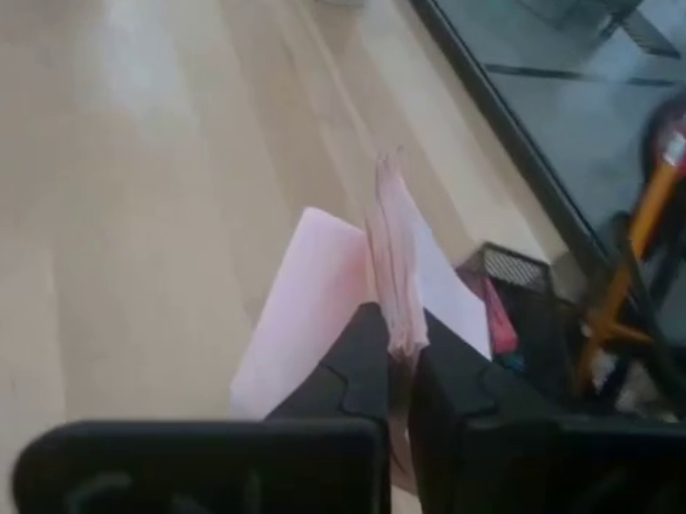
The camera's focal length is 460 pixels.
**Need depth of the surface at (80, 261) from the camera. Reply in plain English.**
It's roughly 243 mm from the lens.

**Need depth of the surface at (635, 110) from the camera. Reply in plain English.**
It's roughly 2675 mm from the lens.

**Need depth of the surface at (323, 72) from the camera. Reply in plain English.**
It's roughly 413 mm from the lens.

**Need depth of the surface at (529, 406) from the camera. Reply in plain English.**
It's roughly 63 mm from the lens.

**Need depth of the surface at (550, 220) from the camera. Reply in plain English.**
It's roughly 416 mm from the lens.

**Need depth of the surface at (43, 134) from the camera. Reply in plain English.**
It's roughly 275 mm from the lens.

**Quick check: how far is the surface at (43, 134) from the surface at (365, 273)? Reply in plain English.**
Estimated: 248 mm.

